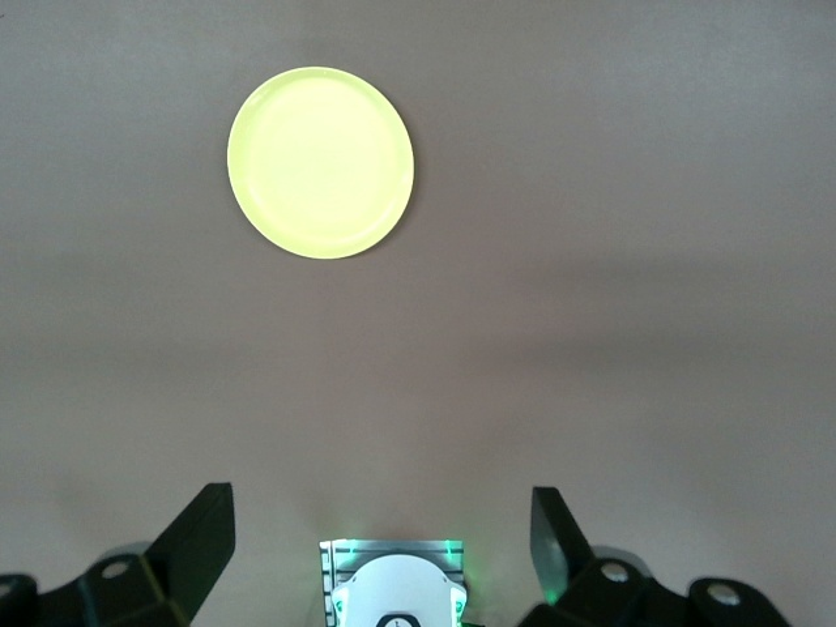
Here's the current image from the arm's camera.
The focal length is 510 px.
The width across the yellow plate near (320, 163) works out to 18.4 centimeters.
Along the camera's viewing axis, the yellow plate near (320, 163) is 51.3 centimeters out.
